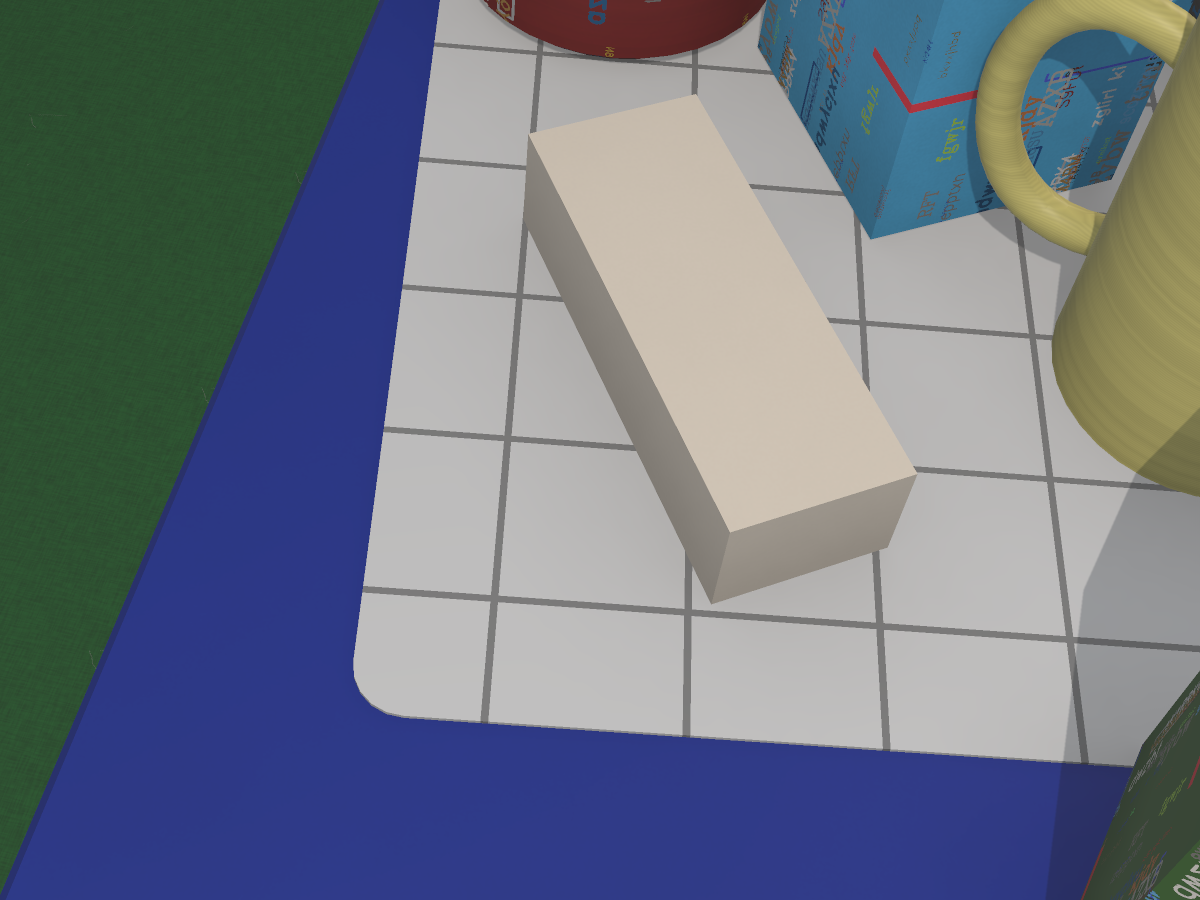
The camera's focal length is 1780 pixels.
Q1. How far does the camera sit from the surface at (1019, 540) (centimetres)?
A1. It's roughly 38.2 cm from the lens.

Q2. How far does the camera sit from the block located at (712, 348) (centimetres)?
A2. It's roughly 36.8 cm from the lens.

Q3. How far does the camera sit from the surface at (934, 53) (centimetres)?
A3. It's roughly 37.7 cm from the lens.

Q4. How far does the camera sit from the surface at (870, 895) (centimetres)?
A4. It's roughly 33.6 cm from the lens.

Q5. How far does the camera sit from the surface at (763, 109) (centimetres)?
A5. It's roughly 44.9 cm from the lens.

Q6. How far does the camera sit from the surface at (1191, 170) (centimetres)?
A6. It's roughly 33.8 cm from the lens.

Q7. Identify the one closer to the camera: the surface at (807, 24) or the surface at (158, 797).
A7. The surface at (158, 797) is the nearer one.

